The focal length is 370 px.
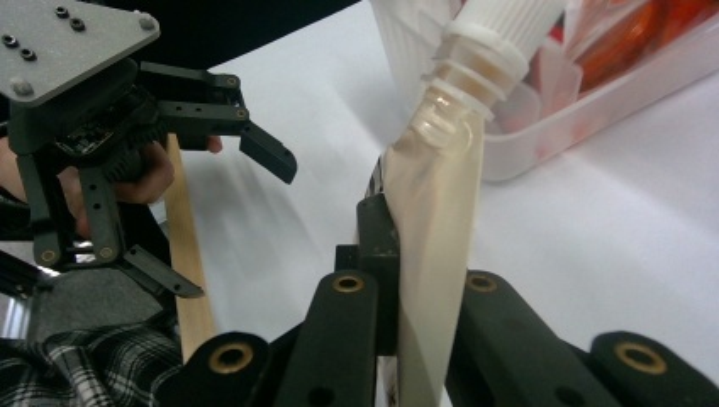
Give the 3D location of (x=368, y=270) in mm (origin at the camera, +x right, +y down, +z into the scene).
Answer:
(2, 15, 80)

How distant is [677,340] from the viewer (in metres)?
0.165

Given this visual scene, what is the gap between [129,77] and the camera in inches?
7.51

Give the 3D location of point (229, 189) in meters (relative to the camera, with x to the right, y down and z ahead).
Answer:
(-0.103, -0.011, 0.295)

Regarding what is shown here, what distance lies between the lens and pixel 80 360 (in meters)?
0.276

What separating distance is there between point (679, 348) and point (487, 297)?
0.522 feet

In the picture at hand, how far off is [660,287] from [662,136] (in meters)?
0.104

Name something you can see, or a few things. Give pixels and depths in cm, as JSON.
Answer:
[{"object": "white screw cap", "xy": [501, 33], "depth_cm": 7.0}, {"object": "pouch", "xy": [436, 229], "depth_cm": 6.8}]

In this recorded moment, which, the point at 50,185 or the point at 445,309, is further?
the point at 50,185

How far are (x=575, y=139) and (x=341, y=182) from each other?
0.156 m

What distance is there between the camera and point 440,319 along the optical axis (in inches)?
2.62

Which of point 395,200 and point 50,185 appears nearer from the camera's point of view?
point 395,200

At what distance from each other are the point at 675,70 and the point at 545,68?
0.296 feet

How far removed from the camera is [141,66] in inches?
8.04

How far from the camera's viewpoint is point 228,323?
22.7 cm

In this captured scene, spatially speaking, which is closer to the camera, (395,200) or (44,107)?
(395,200)

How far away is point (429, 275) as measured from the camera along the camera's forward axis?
0.223 feet

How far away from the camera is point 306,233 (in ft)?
0.826
